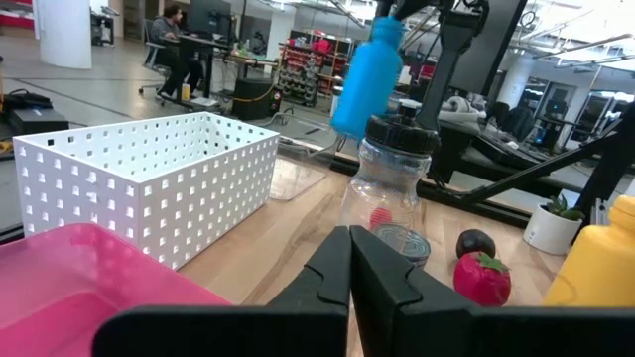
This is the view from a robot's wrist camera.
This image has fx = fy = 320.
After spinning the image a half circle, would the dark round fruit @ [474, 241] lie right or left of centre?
Left.
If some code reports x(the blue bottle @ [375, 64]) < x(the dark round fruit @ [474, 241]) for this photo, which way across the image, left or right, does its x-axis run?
Right.
